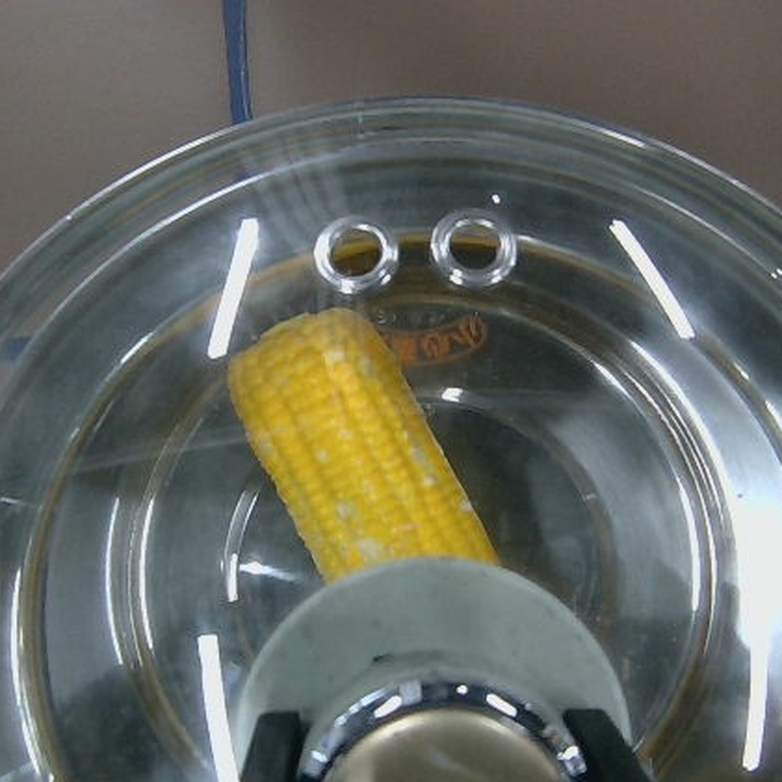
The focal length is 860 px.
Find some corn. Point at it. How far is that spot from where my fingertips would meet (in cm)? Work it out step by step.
Where the fingertips would meet: pixel (431, 756), depth ≈ 16.0 cm
Corn: pixel (346, 444), depth ≈ 23.9 cm
Ahead = object depth - fingertip depth = 23.9 - 16.0 = 7.9 cm
Right of the fingertips ≈ -1.8 cm
Down from the fingertips ≈ -5.8 cm
Distance = sqrt(ahead^2 + right^2 + down^2) = sqrt(7.9^2 + (-1.8)^2 + (-5.8)^2) = 10.0 cm
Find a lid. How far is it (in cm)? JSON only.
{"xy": [684, 422], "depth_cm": 26.3}
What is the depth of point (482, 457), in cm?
29.9
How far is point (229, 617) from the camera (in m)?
0.309
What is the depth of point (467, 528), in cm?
25.0
